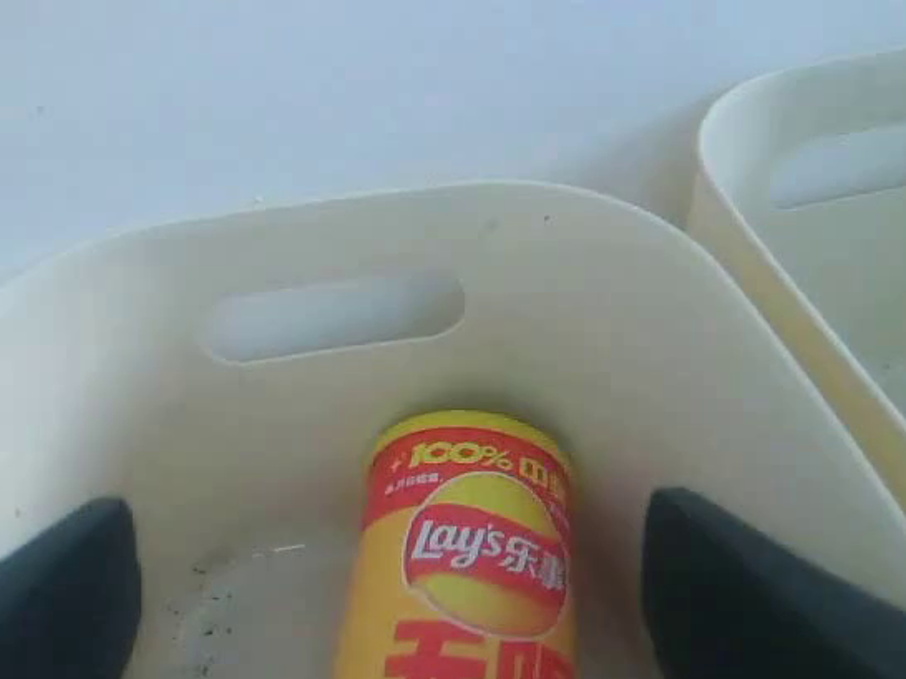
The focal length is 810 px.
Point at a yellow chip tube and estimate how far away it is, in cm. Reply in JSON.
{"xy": [472, 649], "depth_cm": 19.2}
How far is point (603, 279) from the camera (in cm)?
21.3
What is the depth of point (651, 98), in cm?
23.8
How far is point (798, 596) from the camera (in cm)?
8.3
